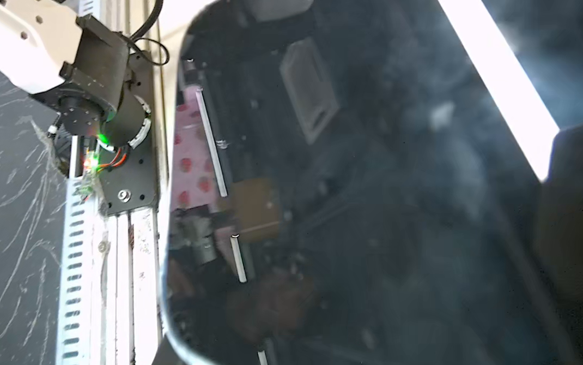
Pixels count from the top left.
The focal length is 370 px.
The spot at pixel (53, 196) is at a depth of 40.6 cm.
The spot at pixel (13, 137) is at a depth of 43.6 cm.
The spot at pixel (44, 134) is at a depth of 43.1 cm.
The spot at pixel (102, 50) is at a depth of 29.9 cm.
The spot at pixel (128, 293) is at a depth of 37.0 cm.
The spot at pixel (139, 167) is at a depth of 39.4 cm.
